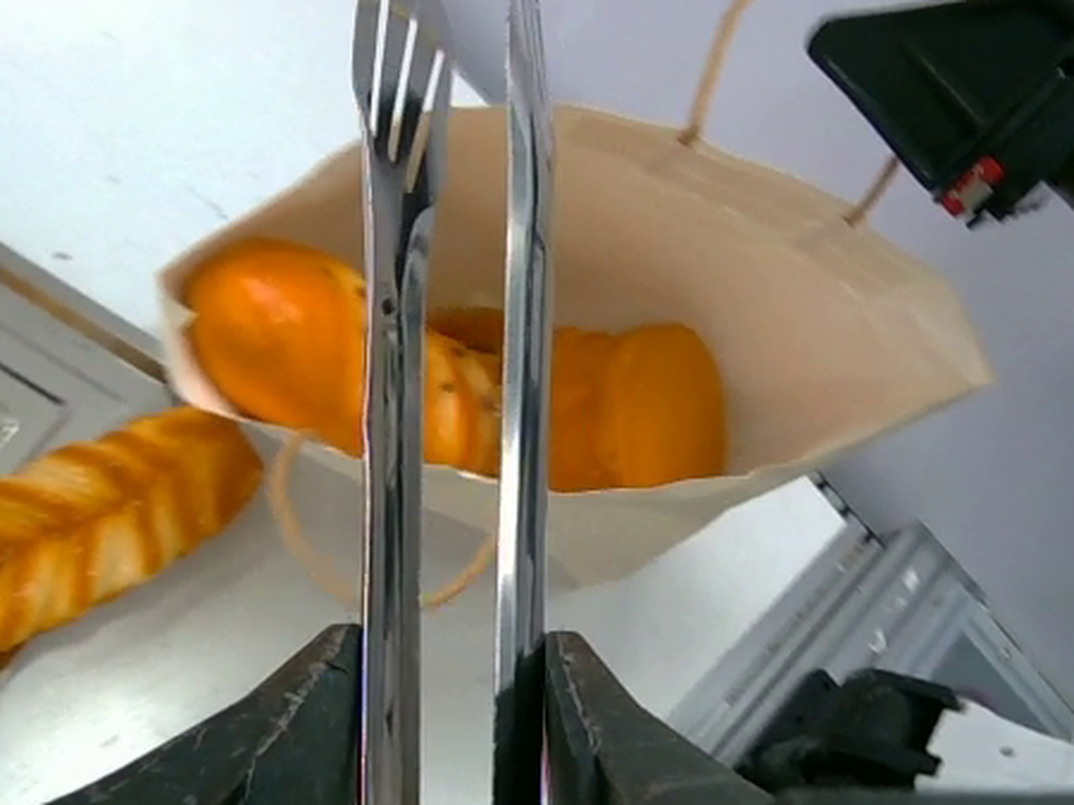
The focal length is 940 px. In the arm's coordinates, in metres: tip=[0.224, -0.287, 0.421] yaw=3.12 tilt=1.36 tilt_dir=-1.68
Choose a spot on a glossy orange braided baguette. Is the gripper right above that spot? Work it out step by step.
Glossy orange braided baguette: pixel (58, 537)
Going straight down, the gripper lands at: (453, 649)
Error right in the picture ≈ -0.088 m
Error up in the picture ≈ 0.166 m
Picture right, in the arm's axes = (cos(yaw), sin(yaw)) = (cos(3.12), sin(3.12)) = (-1.000, 0.022)
Picture up, in the arm's axes = (-sin(yaw), cos(yaw)) = (-0.022, -1.000)
Move = error right · picture right + error up · picture up = -0.088 · (-1.000, 0.022) + 0.166 · (-0.022, -1.000) = (0.084, -0.168) m
Target = tip + move = (0.224, -0.287) + (0.084, -0.168) = (0.308, -0.455) m
Distance to move = √(0.084² + (-0.168)²) = 0.188 m
Lined up (within 0.02 m)? 0.188 ≥ 0.02, so no
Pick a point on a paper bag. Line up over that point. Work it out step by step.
Paper bag: pixel (841, 339)
Going straight down, the gripper lands at: (453, 649)
Error right in the picture ≈ 0.222 m
Error up in the picture ≈ 0.216 m
Picture right, in the arm's axes = (cos(yaw), sin(yaw)) = (cos(3.12), sin(3.12)) = (-1.000, 0.022)
Picture up, in the arm's axes = (-sin(yaw), cos(yaw)) = (-0.022, -1.000)
Move = error right · picture right + error up · picture up = 0.222 · (-1.000, 0.022) + 0.216 · (-0.022, -1.000) = (-0.227, -0.211) m
Target = tip + move = (0.224, -0.287) + (-0.227, -0.211) = (-0.003, -0.498) m
Distance to move = √((-0.227)² + (-0.211)²) = 0.310 m
Lined up before moving (within 0.02 m)? 0.310 ≥ 0.02, so no
